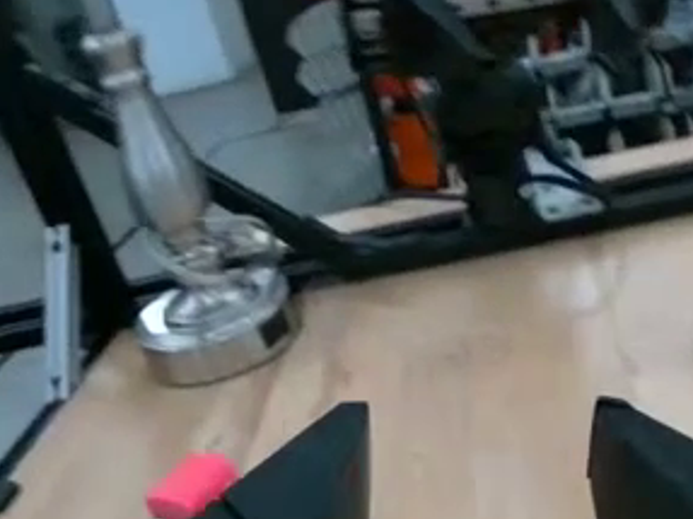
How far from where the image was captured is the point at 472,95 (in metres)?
0.584

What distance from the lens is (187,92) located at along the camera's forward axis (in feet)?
16.222

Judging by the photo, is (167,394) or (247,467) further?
(167,394)

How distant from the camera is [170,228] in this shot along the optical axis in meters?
0.559

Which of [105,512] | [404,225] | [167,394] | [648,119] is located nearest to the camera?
[105,512]

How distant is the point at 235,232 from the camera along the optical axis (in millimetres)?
612

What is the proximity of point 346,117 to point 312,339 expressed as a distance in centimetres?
210.9

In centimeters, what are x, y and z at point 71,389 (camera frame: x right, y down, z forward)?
(-21.2, 10.1, 61.4)

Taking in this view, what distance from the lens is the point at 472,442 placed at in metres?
0.418

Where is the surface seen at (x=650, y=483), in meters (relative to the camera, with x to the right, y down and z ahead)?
(0.033, 0.024, 0.080)

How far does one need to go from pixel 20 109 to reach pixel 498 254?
38.7cm

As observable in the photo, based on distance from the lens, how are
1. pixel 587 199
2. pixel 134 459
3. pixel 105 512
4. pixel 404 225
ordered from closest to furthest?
pixel 105 512 < pixel 134 459 < pixel 587 199 < pixel 404 225

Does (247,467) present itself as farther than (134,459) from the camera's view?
No

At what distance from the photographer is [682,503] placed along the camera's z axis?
0.238 feet

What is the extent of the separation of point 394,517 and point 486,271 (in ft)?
0.852

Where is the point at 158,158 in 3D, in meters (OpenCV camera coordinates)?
(-0.126, -0.068, 0.540)

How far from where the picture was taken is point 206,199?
563 mm

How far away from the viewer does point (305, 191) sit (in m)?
2.994

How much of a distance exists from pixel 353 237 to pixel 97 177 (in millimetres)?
212

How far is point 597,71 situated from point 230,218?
1.640 m

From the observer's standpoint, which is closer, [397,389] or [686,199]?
[397,389]

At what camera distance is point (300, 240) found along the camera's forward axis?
0.643 meters

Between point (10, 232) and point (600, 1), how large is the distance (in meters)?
4.076
